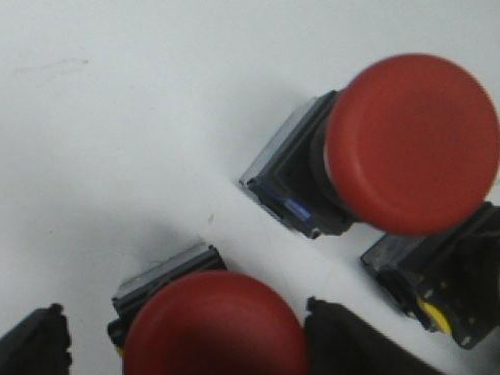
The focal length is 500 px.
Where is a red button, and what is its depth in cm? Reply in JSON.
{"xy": [414, 142], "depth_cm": 10.6}
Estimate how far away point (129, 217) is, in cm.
17.4
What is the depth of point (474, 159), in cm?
10.8
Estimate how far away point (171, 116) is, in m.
0.175
